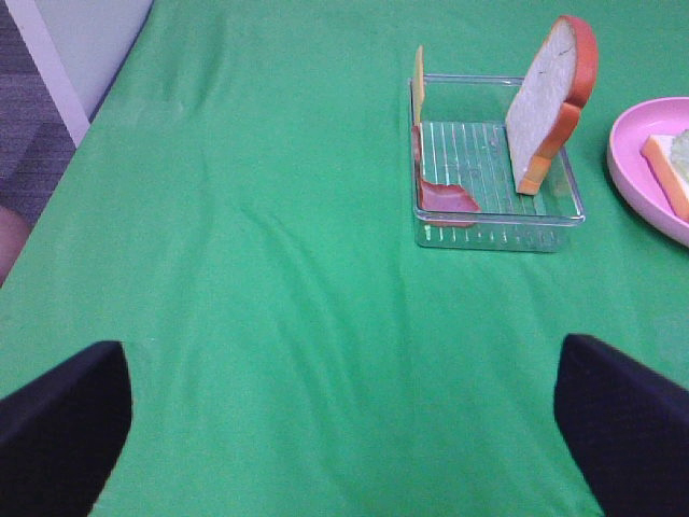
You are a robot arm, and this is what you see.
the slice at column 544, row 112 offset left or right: right by 0.18 metres
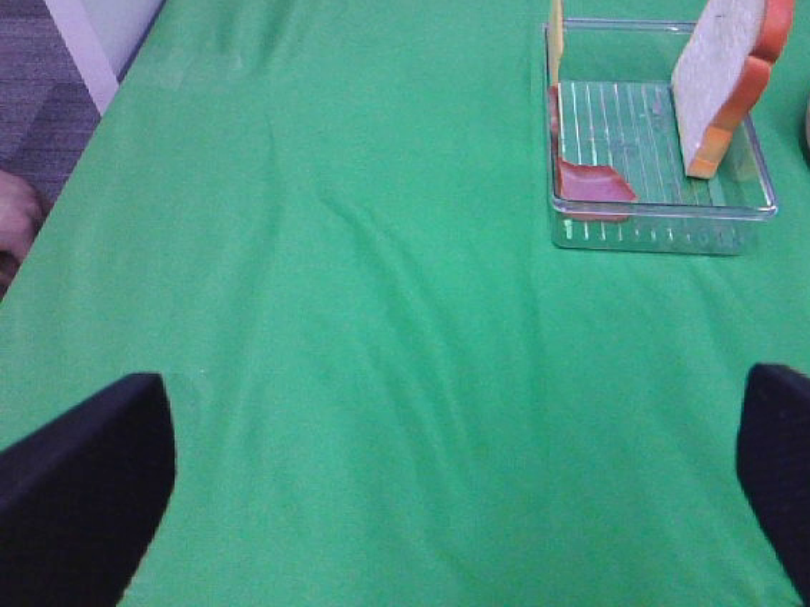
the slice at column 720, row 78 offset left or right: right by 0.18 metres
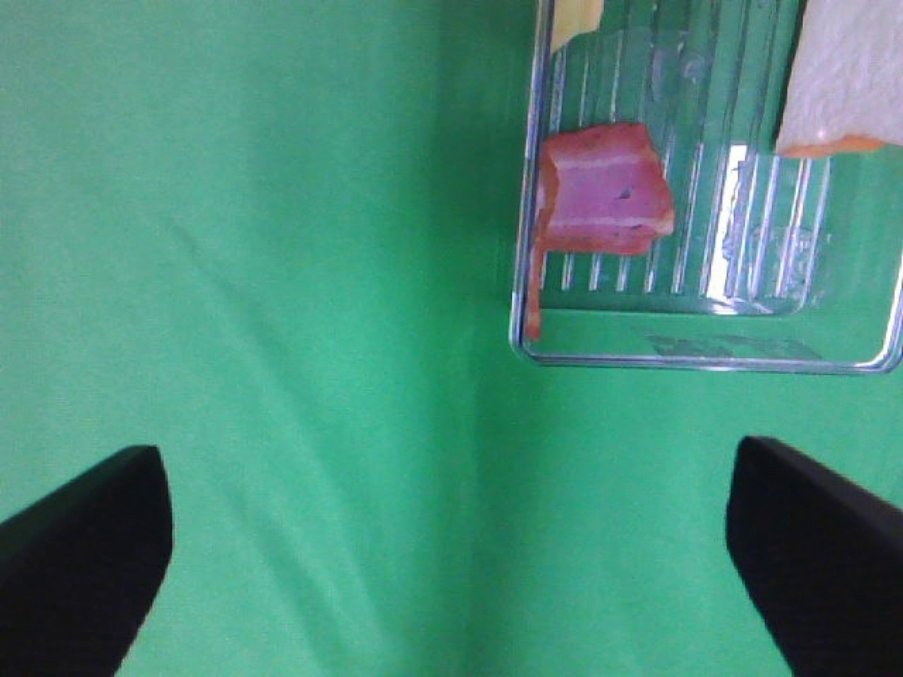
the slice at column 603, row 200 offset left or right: right by 0.06 metres
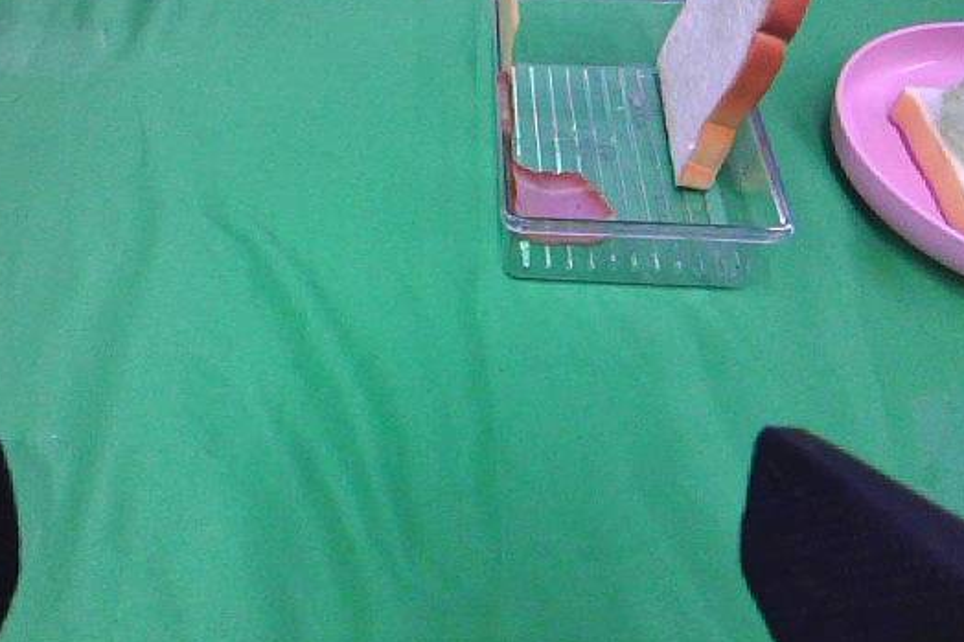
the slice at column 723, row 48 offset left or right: right by 0.18 metres
